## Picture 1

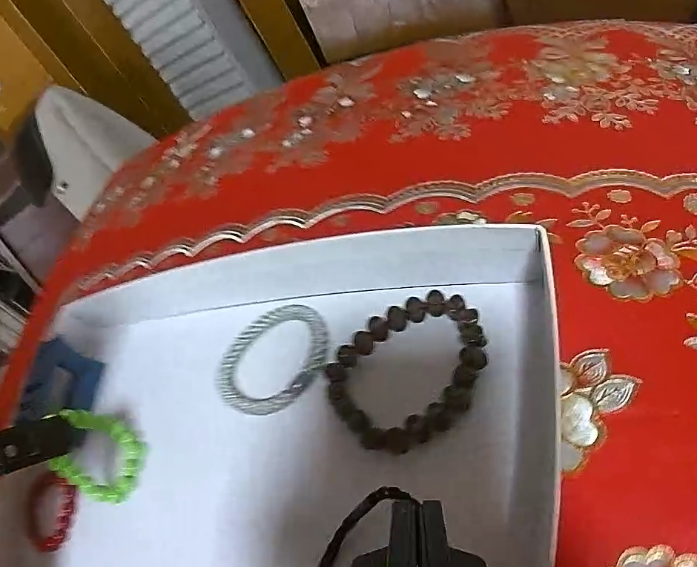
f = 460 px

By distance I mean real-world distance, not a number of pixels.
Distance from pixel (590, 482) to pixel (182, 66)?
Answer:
About 112.3 centimeters
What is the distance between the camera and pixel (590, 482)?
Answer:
About 13.0 centimeters
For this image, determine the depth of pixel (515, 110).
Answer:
About 28.4 centimeters
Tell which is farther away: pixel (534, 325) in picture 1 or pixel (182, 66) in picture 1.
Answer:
Pixel (182, 66) in picture 1
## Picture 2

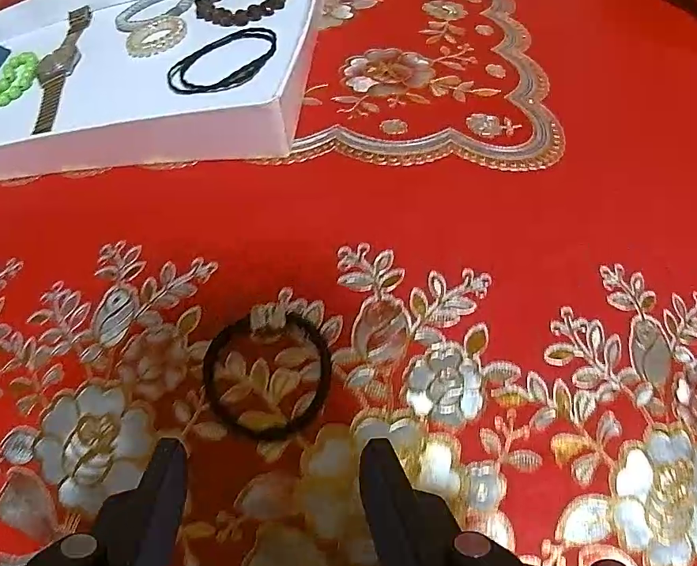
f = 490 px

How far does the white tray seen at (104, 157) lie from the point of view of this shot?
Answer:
About 21.2 centimeters
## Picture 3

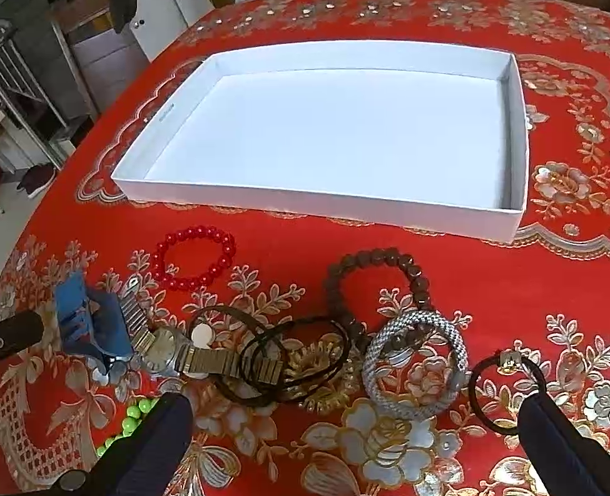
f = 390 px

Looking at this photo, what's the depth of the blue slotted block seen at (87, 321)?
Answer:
About 21.7 centimeters
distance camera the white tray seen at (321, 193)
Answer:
About 24.5 centimeters
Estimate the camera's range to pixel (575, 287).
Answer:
About 19.6 centimeters
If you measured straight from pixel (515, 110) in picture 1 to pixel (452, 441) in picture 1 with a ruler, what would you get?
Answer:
About 23.1 centimeters
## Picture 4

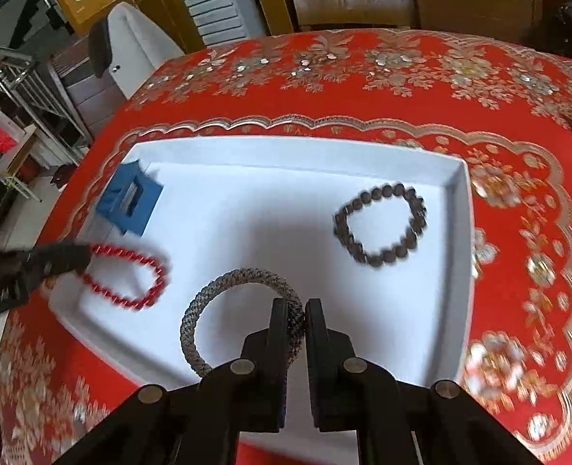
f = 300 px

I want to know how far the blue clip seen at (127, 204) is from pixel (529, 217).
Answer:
About 36.6 centimeters
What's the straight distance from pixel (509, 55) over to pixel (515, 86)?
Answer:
About 10.1 centimeters
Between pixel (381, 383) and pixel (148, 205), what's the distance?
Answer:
About 27.7 centimeters
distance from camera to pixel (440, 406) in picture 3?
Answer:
About 17.7 centimeters
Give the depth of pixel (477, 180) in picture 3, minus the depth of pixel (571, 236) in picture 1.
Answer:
5.8 centimeters
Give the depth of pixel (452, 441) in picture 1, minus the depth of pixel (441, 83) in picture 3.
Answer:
-17.6 centimeters
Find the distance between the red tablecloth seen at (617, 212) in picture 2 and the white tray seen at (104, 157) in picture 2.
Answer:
About 23.8 centimeters
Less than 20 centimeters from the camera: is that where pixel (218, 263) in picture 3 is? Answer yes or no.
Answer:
No
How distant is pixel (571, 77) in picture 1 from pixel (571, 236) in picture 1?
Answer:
About 17.6 centimeters
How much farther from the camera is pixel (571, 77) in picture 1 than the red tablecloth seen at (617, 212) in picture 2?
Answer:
10.6 centimeters
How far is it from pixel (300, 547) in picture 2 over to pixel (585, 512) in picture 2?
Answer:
About 9.2 centimeters
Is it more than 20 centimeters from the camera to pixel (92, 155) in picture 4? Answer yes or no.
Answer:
Yes
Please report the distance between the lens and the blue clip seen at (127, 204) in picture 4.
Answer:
About 26.6 centimeters
